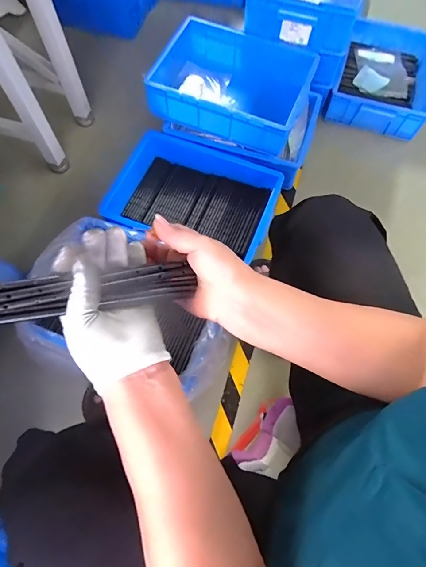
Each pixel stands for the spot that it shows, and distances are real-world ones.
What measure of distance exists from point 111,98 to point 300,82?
2.049ft

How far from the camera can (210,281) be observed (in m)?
0.332

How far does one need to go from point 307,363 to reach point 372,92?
3.852 ft

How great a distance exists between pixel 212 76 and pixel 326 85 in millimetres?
349

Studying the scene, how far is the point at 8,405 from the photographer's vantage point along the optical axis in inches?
36.42

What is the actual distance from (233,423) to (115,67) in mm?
1154

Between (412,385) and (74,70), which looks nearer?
(412,385)

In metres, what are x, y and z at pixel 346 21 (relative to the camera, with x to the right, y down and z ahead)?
(0.355, -0.697, 0.918)

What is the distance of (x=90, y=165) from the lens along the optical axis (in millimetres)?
1212

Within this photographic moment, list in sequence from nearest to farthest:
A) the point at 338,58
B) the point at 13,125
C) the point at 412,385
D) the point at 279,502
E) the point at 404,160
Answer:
the point at 412,385 → the point at 279,502 → the point at 13,125 → the point at 338,58 → the point at 404,160

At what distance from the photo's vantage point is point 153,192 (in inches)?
39.68

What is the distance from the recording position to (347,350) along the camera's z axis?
1.067ft

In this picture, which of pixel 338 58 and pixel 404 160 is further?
pixel 404 160

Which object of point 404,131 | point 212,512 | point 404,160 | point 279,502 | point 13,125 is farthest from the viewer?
point 404,160

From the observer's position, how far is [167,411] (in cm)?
28.7

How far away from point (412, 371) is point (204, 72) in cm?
106.7

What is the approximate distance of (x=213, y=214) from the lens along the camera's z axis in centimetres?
94.5

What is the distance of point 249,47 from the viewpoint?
1.032m

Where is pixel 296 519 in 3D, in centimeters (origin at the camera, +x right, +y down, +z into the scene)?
(7.3, 20.8, 30.5)

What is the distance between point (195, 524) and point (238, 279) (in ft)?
0.658

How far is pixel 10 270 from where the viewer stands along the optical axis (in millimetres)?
744

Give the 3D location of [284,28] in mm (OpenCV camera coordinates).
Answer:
(206, -730, 991)

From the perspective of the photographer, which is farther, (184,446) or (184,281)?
(184,281)
